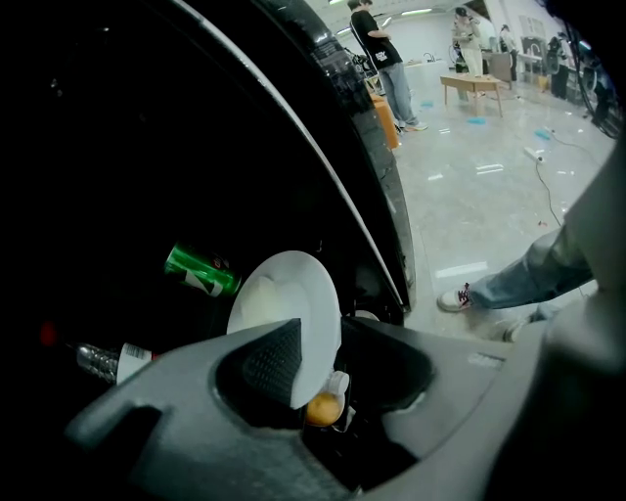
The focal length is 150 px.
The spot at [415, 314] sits fifty-six centimetres from the camera.
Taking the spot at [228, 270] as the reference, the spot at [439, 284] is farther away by thirty-six centimetres.
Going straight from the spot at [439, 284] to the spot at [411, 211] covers forty-seven centimetres.
